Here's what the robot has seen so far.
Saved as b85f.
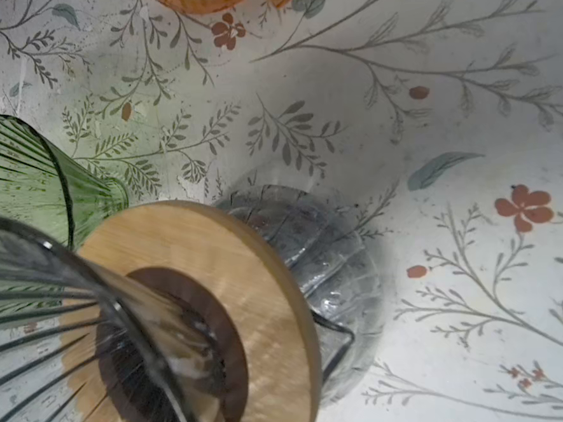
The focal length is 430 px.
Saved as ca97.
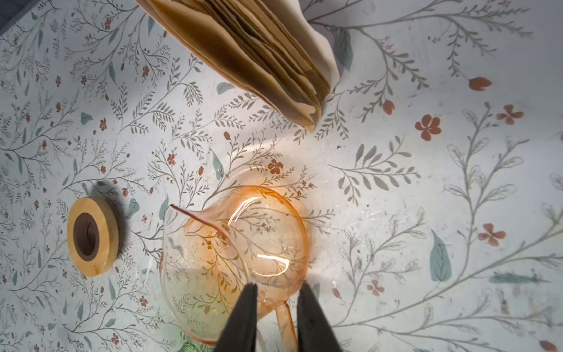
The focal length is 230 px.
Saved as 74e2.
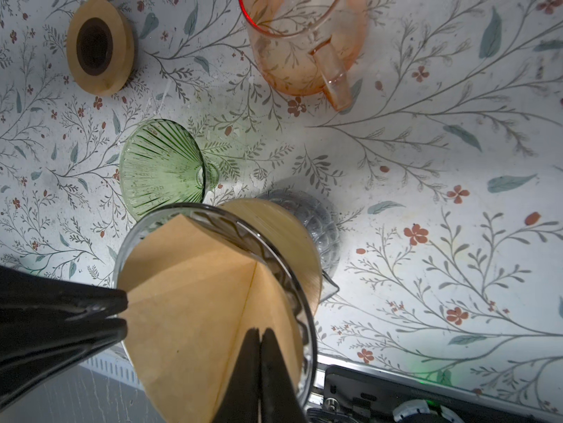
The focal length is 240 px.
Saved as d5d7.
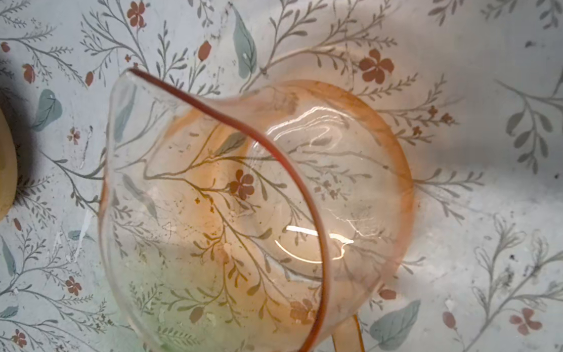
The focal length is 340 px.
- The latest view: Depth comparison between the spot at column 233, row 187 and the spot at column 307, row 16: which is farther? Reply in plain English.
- The spot at column 233, row 187 sits farther back.
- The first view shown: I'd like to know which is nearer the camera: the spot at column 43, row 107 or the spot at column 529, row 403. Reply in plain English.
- I'd say the spot at column 529, row 403.
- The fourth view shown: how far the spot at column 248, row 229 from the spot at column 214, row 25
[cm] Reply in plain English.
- It comes to 10.2 cm.
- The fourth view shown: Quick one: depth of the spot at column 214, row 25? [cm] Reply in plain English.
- Looks like 19.0 cm.
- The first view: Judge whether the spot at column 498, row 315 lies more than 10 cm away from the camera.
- Yes.
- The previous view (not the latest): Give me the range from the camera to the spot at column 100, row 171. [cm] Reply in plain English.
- Around 31.9 cm.
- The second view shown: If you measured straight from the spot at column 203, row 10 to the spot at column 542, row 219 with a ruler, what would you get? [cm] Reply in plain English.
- Roughly 24.4 cm in a straight line.
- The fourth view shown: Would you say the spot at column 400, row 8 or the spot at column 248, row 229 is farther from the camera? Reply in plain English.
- That would be the spot at column 248, row 229.
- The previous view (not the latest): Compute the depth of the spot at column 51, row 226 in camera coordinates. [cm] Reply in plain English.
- 36.1 cm.
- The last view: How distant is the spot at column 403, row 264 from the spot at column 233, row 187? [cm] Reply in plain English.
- ~10.0 cm
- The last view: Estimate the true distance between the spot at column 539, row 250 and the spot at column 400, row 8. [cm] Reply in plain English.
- I get 11.5 cm.
